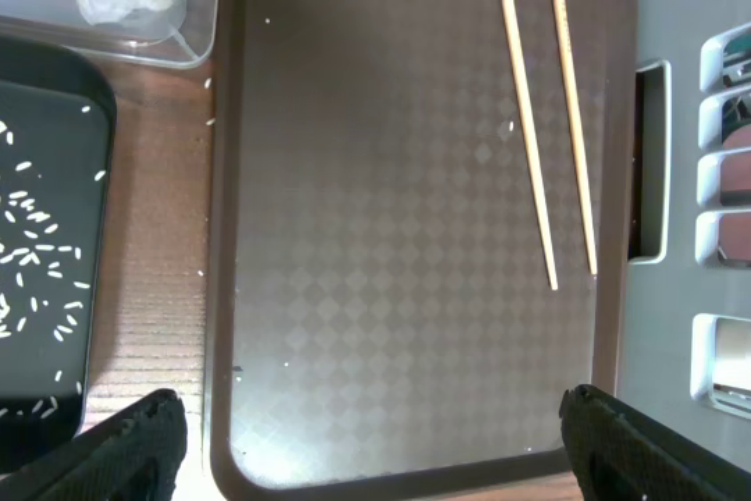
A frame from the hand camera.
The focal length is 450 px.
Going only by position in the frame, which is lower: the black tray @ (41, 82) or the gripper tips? In the frame, the gripper tips appear lower than the black tray @ (41, 82).
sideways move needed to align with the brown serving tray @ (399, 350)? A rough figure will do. Looks like 2 centimetres right.
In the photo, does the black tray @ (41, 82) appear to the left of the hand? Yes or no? yes
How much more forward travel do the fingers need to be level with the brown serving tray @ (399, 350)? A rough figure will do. Estimated 17 centimetres.
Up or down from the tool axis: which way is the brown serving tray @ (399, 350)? Move the gripper down.
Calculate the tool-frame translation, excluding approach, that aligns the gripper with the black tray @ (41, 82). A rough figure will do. It's 16 centimetres left and 5 centimetres up.
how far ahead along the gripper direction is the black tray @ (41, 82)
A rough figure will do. Approximately 16 centimetres.
